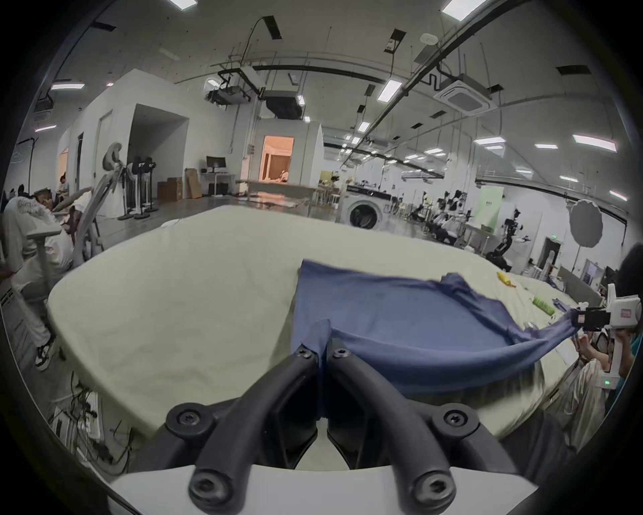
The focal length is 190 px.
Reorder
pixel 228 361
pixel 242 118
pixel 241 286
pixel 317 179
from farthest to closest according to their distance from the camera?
pixel 317 179 → pixel 242 118 → pixel 241 286 → pixel 228 361

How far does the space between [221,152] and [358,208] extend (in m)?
5.82

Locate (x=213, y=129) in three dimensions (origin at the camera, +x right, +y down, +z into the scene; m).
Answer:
(-3.474, -4.090, 4.506)

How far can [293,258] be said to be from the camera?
0.56m

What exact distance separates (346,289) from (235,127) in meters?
7.37

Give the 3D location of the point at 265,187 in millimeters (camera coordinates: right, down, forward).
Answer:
(-629, -774, 1949)

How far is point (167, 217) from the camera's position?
2644mm

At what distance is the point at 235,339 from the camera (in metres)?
0.25

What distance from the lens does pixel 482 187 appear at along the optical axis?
4361 millimetres

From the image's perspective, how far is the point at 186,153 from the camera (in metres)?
3.84

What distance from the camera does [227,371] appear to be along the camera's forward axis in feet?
0.64

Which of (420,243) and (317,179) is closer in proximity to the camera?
(420,243)

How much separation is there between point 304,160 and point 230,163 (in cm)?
271.4

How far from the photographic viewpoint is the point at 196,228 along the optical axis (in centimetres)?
63.2

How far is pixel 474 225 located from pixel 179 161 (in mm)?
8509

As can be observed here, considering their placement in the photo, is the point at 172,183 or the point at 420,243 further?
the point at 172,183

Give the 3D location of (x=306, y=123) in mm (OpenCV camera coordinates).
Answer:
(-570, -4985, 5898)

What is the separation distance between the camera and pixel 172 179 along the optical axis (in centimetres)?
380.5

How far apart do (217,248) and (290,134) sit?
7.21 m

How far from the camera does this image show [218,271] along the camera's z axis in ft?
1.33

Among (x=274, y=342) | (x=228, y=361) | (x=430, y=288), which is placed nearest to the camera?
(x=228, y=361)

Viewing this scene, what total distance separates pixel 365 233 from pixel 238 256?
72.6 cm
